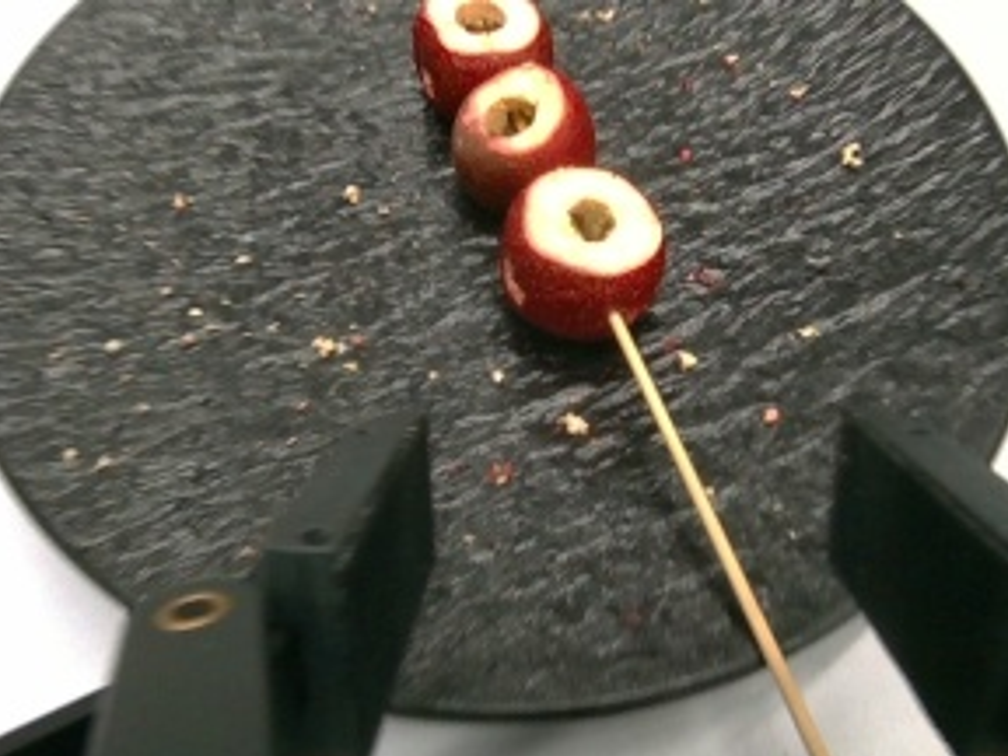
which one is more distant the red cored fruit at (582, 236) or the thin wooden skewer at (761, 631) The red cored fruit
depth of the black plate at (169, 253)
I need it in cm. 14.9 centimeters
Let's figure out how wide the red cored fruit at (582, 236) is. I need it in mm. 29 millimeters
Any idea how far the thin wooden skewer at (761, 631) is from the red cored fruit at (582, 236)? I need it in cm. 7.5 centimeters
